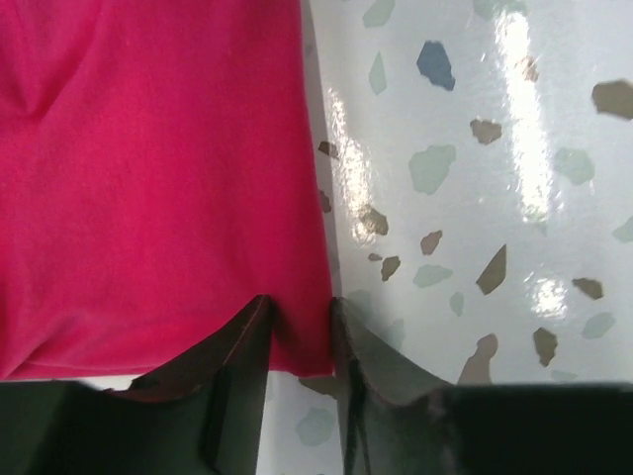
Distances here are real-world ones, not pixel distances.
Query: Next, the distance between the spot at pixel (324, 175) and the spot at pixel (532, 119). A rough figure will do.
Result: 8 centimetres
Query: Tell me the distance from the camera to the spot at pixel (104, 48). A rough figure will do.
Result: 15 centimetres
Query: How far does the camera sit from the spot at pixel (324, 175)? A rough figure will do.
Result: 15 centimetres
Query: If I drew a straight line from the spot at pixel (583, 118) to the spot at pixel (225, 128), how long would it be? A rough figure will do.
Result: 13 centimetres
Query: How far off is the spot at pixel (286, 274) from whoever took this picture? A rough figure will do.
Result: 14 centimetres
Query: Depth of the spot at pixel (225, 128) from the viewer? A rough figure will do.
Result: 15 centimetres
